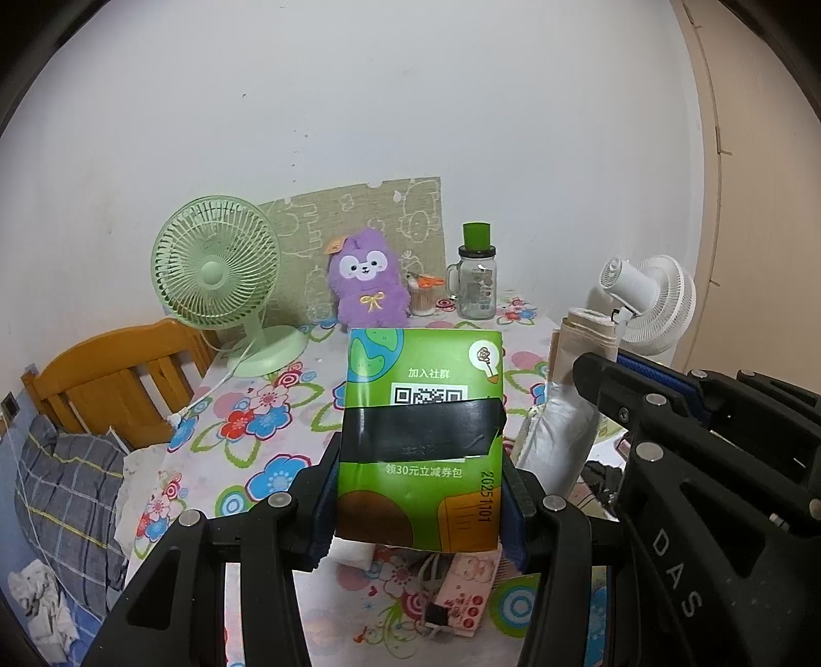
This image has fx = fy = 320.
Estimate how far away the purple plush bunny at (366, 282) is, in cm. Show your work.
True span ≈ 12.9 cm
Edge pixels: (333, 291), (398, 274)
Apparent span = √((398 − 333)² + (291 − 274)²) = 67 px
Distance from the camera = focal length × true span ÷ apparent span = 320 × 12.9 ÷ 67 = 61.6 cm
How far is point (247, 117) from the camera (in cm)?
42.8
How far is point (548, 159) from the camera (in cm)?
60.5
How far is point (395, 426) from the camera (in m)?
0.10
